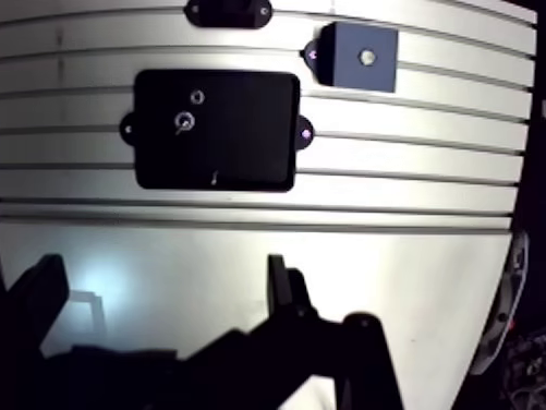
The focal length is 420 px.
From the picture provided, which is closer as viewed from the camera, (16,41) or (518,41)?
(16,41)

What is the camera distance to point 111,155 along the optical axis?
0.509 metres

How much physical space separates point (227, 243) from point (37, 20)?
0.398 metres

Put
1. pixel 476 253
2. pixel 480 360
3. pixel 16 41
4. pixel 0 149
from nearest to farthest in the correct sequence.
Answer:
pixel 16 41 → pixel 0 149 → pixel 476 253 → pixel 480 360

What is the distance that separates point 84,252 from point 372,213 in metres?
0.403

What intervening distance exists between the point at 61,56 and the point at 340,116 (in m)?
0.369

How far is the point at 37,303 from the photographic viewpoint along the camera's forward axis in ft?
0.435

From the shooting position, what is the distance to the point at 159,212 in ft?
1.773

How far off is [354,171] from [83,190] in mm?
365

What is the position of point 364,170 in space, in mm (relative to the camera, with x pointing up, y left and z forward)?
(46, -123, 553)

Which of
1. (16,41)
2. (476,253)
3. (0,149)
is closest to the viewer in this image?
(16,41)

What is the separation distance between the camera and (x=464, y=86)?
52.6cm

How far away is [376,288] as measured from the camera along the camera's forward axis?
0.599 meters

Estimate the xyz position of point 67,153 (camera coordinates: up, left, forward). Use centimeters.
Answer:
(7.0, 27.0, 50.2)

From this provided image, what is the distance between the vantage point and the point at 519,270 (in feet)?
1.980

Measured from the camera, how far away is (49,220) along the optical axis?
51.9 centimetres

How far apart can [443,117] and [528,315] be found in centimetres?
194.5

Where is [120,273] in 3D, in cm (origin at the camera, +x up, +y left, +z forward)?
(-9.5, 21.1, 54.9)

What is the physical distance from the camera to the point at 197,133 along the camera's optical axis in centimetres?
50.6

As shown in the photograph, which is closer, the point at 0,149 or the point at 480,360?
the point at 0,149

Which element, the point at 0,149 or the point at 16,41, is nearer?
the point at 16,41

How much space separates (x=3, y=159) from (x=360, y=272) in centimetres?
53.2

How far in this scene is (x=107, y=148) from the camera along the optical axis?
50.6 cm
